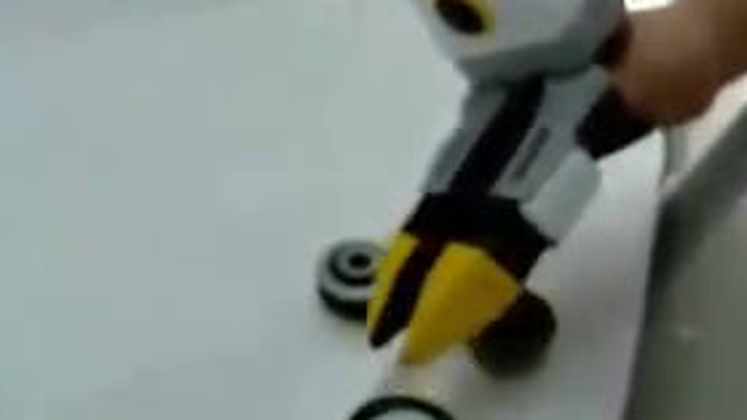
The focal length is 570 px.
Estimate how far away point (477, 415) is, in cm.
22.2
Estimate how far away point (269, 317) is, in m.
0.270
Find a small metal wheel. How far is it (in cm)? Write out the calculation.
Pixel: (349, 266)
Endpoints: (336, 314), (355, 241)
Span in the image = √((355 − 336)² + (314 − 241)²) = 75 px
Real span ≈ 3.7 cm
Depth = focal length × real span ÷ span in the image = 570 × 3.7 ÷ 75 = 28.1 cm
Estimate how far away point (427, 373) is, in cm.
24.2
